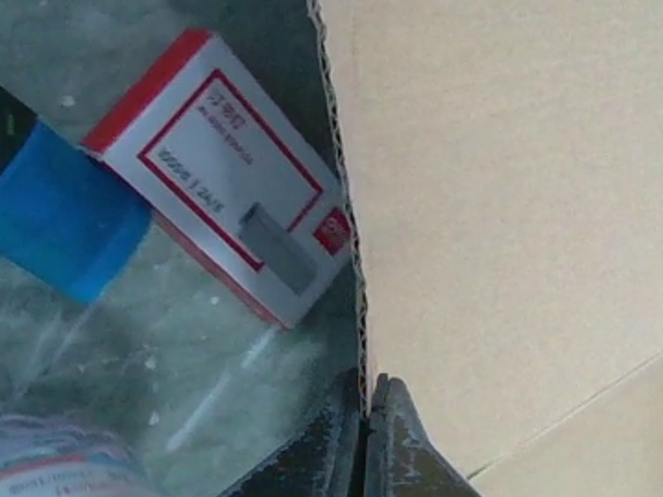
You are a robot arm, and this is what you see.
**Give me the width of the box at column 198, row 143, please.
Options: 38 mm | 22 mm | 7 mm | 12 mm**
38 mm

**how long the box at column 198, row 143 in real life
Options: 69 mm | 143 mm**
69 mm

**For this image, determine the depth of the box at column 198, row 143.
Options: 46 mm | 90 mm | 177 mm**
177 mm

